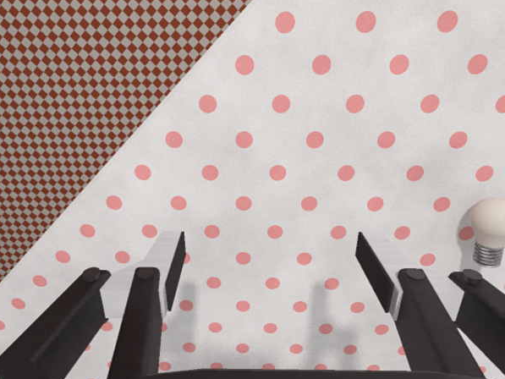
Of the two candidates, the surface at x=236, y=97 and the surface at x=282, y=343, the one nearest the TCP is the surface at x=236, y=97.
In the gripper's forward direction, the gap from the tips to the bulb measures 1.5 inches.
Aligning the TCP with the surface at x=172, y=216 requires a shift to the left.
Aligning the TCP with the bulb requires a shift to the right.
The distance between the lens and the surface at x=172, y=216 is 7.1 inches.
